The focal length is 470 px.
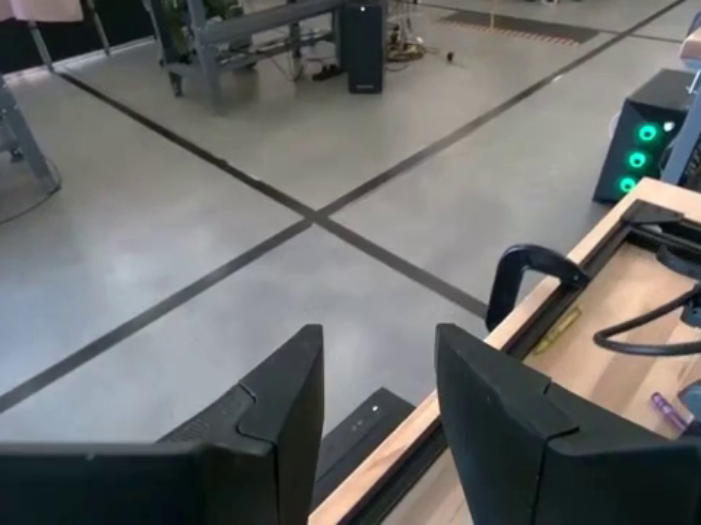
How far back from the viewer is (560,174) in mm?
2492

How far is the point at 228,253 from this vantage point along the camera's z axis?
6.809 feet

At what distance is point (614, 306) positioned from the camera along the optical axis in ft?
1.775

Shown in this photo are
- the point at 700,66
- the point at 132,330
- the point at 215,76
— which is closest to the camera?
the point at 700,66

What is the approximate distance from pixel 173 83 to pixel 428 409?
3841 millimetres

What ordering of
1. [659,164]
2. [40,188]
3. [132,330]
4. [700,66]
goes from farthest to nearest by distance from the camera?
[40,188] > [659,164] > [132,330] > [700,66]

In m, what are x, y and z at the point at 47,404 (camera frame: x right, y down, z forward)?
(-0.982, 0.461, 1.493)

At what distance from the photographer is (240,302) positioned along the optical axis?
182.9cm

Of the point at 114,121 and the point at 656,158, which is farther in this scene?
the point at 114,121

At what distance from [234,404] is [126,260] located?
2224 millimetres

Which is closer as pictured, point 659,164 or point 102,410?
point 102,410

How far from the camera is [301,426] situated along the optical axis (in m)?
0.075

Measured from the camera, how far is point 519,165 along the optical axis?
2.581 meters

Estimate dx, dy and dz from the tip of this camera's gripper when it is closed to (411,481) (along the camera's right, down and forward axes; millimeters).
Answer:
(42, 161, 279)

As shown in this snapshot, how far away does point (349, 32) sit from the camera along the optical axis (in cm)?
329.1

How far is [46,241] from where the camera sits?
219.8 cm

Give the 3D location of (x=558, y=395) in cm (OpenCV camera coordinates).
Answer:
(3.1, 2.0, 7.1)

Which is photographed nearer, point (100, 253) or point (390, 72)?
point (100, 253)

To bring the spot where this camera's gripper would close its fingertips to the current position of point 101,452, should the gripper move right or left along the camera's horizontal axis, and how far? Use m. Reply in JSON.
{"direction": "left", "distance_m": 0.026}

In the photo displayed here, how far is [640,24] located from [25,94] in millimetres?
5582

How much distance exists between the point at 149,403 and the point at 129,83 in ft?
10.965

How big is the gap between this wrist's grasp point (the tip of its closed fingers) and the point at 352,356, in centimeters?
152.1

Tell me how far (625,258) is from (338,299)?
1.290 metres

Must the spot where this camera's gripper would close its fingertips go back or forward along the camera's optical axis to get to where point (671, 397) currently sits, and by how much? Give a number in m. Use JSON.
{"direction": "forward", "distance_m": 0.339}

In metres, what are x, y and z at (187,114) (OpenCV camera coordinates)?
(-1.156, -1.050, 3.327)

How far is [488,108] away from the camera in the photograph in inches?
125.50

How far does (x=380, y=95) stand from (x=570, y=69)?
153.4 centimetres
